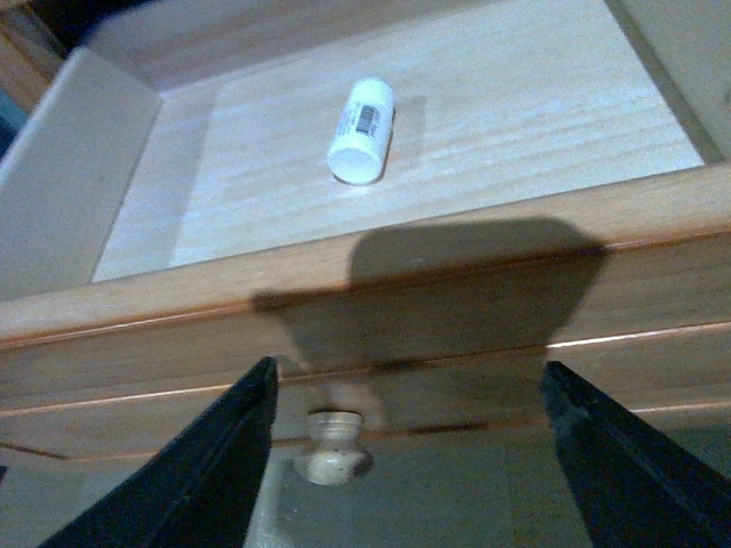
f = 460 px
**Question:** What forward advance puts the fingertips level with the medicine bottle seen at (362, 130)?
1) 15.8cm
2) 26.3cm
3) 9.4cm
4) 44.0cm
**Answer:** 1

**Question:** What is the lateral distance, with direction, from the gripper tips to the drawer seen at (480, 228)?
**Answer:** right by 1.2cm

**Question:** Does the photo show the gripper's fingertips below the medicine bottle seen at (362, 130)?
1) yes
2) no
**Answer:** 1

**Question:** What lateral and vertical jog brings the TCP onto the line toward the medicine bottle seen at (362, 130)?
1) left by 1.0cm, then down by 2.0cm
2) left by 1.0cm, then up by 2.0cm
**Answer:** 2

